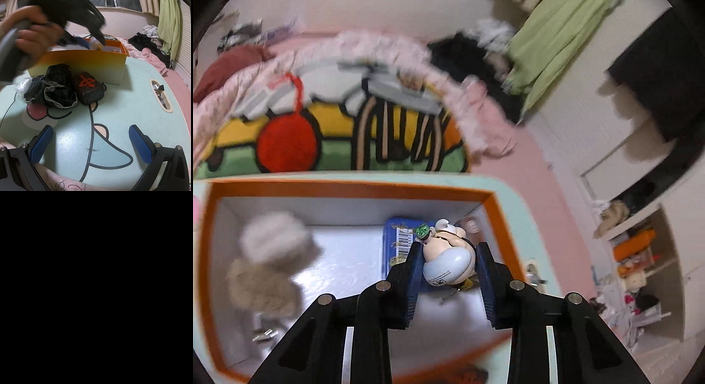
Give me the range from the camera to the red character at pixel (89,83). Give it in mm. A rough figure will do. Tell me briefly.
Close to 137 mm.

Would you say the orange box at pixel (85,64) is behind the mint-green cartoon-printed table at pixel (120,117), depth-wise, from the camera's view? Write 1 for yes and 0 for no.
1

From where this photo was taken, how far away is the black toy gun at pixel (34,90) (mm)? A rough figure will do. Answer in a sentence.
Its depth is about 122 mm.

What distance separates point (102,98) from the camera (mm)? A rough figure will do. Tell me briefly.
Around 153 mm.

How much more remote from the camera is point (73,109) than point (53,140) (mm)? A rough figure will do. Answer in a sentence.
I'd say 38 mm.

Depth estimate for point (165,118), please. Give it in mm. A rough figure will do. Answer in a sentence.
It's 123 mm away.

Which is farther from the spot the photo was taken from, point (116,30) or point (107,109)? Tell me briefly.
Point (116,30), I'd say.

